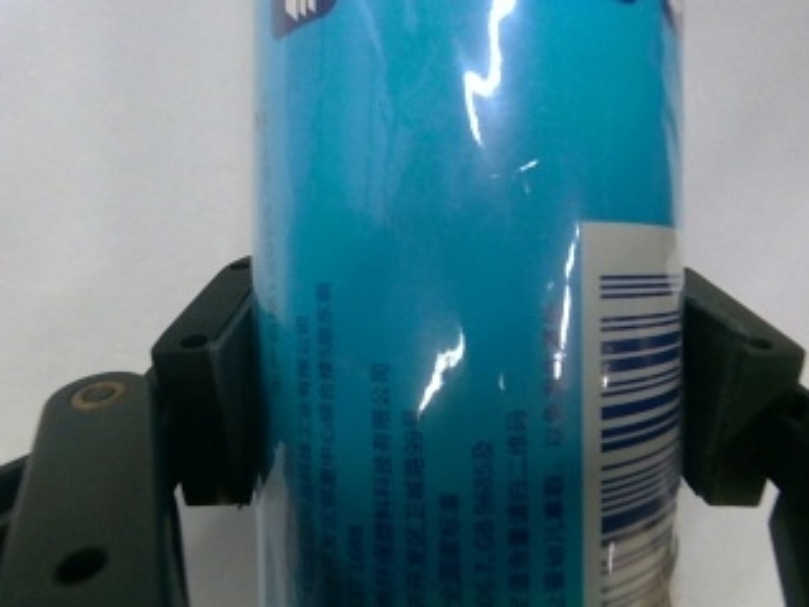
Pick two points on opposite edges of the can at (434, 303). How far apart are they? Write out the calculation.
True span ~ 5.9 cm
Edges: (259, 303), (681, 303)
Span in pixels = 681 - 259 = 422 px
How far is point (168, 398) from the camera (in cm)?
7.5
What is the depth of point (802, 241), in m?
0.132
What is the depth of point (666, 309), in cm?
7.4
